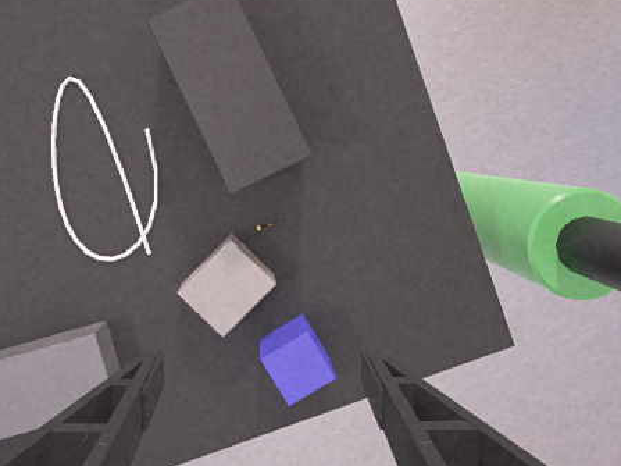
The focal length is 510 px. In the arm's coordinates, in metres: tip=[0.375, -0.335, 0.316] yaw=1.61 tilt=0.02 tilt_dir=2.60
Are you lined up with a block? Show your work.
Block: pixel (227, 285)
Spot straight below the gripper: (256, 229)
Gap right in the image ≈ -0.024 m
Gap up in the image ≈ -0.039 m
Image right, in the arm's axes = (cos(yaw), sin(yaw)) = (cos(1.61), sin(1.61)) = (-0.039, 0.999)
Image up, in the arm's axes = (-sin(yaw), cos(yaw)) = (-0.999, -0.039)
Move = gap right · image right + gap up · image up = -0.024 · (-0.039, 0.999) + (-0.039) · (-0.999, -0.039) = (0.040, -0.022) m
New position = tip + move = (0.375, -0.335) + (0.040, -0.022) = (0.415, -0.357) m
Distance to move = √(0.040² + (-0.022)²) = 0.046 m
Lined up (within 0.02 m)? 0.046 ≥ 0.02, so no
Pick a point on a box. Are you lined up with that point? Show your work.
Box: pixel (229, 86)
Spot straight below the gripper: (256, 229)
Gap right in the image ≈ -0.018 m
Gap up in the image ≈ 0.110 m
Image right, in the arm's axes = (cos(yaw), sin(yaw)) = (cos(1.61), sin(1.61)) = (-0.039, 0.999)
Image up, in the arm's axes = (-sin(yaw), cos(yaw)) = (-0.999, -0.039)
Move = gap right · image right + gap up · image up = -0.018 · (-0.039, 0.999) + 0.110 · (-0.999, -0.039) = (-0.109, -0.022) m
New position = tip + move = (0.375, -0.335) + (-0.109, -0.022) = (0.266, -0.357) m
Distance to move = √((-0.109)² + (-0.022)²) = 0.111 m
Lined up (within 0.02 m)? 0.111 ≥ 0.02, so no
